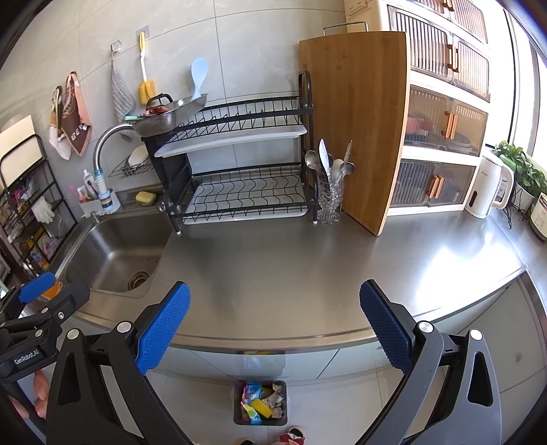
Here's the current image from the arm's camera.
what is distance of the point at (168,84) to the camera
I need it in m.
0.522 m

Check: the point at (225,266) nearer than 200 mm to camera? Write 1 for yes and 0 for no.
0

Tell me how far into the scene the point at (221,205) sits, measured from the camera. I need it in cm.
62.6 cm

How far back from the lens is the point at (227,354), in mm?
430 mm

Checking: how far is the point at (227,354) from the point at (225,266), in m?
0.220 m

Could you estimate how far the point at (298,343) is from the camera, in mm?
335 mm

